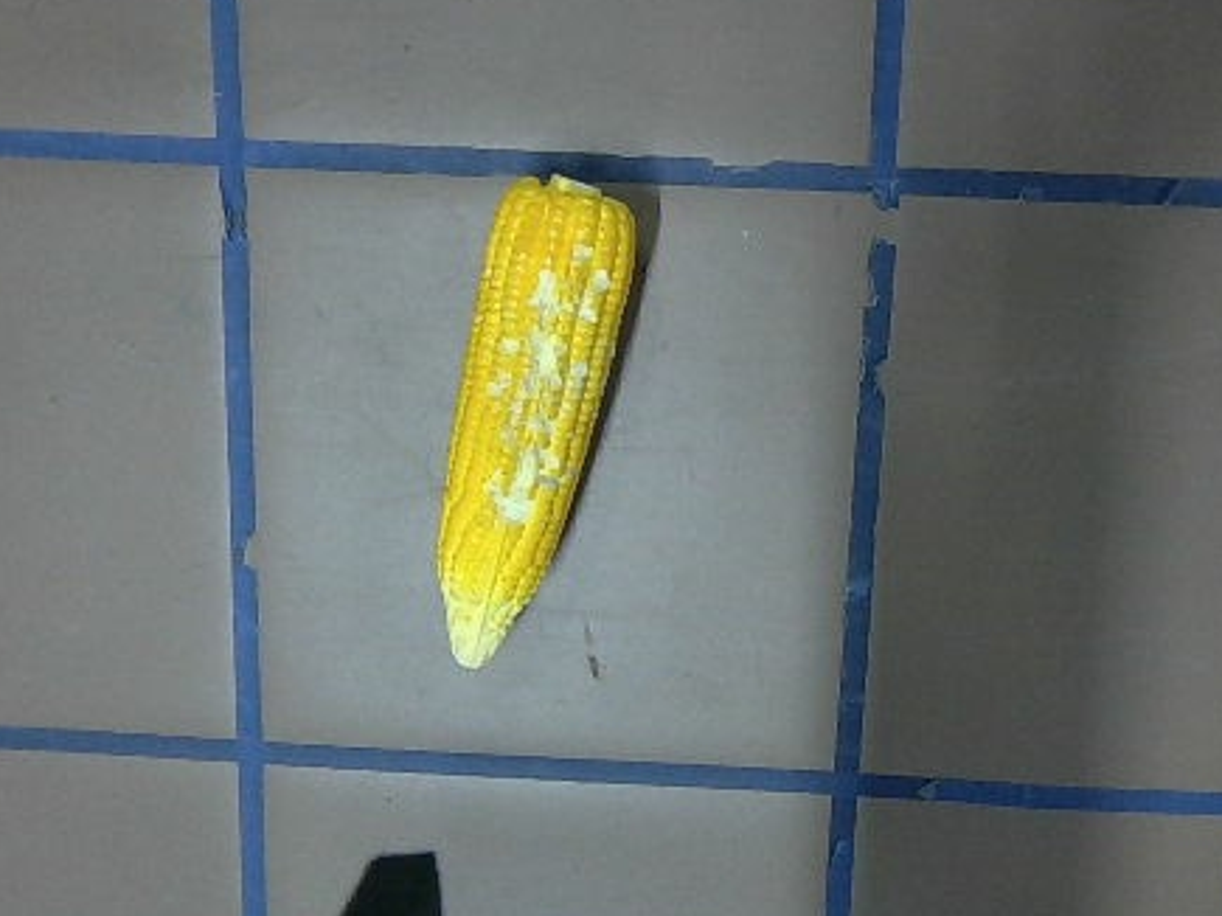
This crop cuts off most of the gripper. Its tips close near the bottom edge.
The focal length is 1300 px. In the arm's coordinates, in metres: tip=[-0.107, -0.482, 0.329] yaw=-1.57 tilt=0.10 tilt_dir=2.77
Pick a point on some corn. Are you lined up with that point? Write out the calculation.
Corn: pixel (560, 245)
Going straight down, the gripper lands at: (792, 385)
Offset right in the picture: about -0.079 m
Offset up in the picture: about 0.057 m
Picture right, in the arm's axes = (cos(yaw), sin(yaw)) = (cos(-1.57), sin(-1.57)) = (0.001, -1.000)
Picture up, in the arm's axes = (-sin(yaw), cos(yaw)) = (1.000, 0.001)
Move = offset right * picture right + offset up * picture up = -0.079 * (0.001, -1.000) + 0.057 * (1.000, 0.001) = (0.057, 0.079) m
Target = tip + move = (-0.107, -0.482) + (0.057, 0.079) = (-0.050, -0.403) m
Length of the move = sqrt(0.057^2 + 0.079^2) = 0.097 m
Lined up (within 0.02 m)? 0.097 >= 0.02, so no
